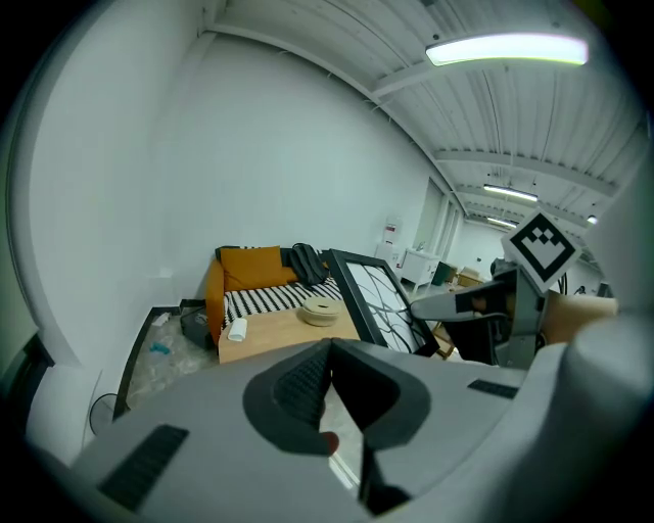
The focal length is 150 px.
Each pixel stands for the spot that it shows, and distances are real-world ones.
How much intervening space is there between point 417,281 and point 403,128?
280.1 centimetres

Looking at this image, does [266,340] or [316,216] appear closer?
[266,340]

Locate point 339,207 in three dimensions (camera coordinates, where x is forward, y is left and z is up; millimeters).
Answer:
(1823, -161, 679)

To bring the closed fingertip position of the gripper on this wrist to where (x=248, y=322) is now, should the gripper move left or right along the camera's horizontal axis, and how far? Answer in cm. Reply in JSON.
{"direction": "left", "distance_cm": 41.7}

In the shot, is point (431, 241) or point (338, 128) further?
point (431, 241)

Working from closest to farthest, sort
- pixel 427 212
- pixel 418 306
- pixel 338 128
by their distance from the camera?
pixel 418 306 → pixel 338 128 → pixel 427 212

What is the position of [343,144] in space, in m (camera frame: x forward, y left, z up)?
(1.557, -0.204, 1.407)

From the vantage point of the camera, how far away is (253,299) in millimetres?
1050

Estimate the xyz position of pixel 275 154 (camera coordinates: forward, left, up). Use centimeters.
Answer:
(123.2, 47.9, 101.7)

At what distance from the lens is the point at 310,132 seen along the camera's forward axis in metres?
1.314

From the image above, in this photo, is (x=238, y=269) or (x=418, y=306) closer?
(x=418, y=306)

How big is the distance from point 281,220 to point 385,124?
2144 mm

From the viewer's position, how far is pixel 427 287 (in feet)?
11.194

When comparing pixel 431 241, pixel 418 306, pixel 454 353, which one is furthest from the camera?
pixel 431 241

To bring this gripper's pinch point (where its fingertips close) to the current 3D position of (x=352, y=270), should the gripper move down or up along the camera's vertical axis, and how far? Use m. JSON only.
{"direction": "up", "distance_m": 0.045}

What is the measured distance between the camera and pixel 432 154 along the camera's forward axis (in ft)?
7.674

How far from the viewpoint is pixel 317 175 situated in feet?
5.015

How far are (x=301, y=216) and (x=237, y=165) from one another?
78.7cm

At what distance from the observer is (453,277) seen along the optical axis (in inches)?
163.96

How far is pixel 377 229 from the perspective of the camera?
2.334m

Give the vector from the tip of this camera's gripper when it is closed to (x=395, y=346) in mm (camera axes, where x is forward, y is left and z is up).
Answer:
(23, -60, -29)

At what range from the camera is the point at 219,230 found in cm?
119.1

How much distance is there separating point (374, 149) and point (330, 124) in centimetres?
75.7

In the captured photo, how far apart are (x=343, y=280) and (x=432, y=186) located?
14.978ft

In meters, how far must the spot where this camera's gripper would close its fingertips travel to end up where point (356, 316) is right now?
0.033

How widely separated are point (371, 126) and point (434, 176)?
2.394m

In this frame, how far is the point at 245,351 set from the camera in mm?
560
